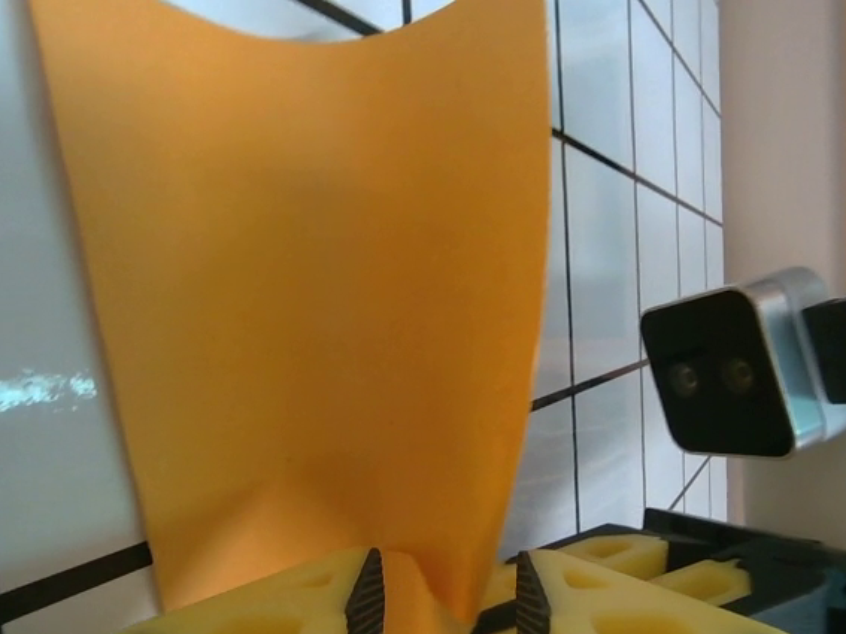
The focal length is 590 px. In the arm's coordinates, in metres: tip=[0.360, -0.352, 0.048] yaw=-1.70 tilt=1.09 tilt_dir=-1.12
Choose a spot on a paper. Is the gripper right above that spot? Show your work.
Paper: at (314, 220)
Going straight down, the gripper lands at: (284, 543)
Gap right in the picture: about 0.003 m
Gap up in the picture: about 0.063 m
Picture right, in the arm's axes = (cos(yaw), sin(yaw)) = (cos(-1.70), sin(-1.70)) = (-0.129, -0.992)
Picture up, in the arm's axes = (-sin(yaw), cos(yaw)) = (0.992, -0.129)
Move = gap right * picture right + gap up * picture up = 0.003 * (-0.129, -0.992) + 0.063 * (0.992, -0.129) = (0.062, -0.011) m
Target = tip + move = (0.360, -0.352) + (0.062, -0.011) = (0.422, -0.363) m
Length of the move = sqrt(0.062^2 + (-0.011)^2) = 0.063 m
Lined up (within 0.02 m)? 0.063 >= 0.02, so no
